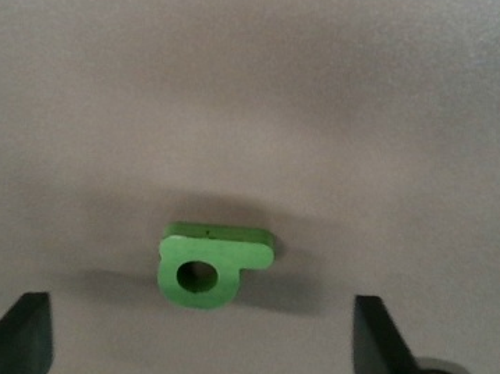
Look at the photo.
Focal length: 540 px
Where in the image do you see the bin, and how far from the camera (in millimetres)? I can't find the bin in this picture.
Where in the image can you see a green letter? (211,266)
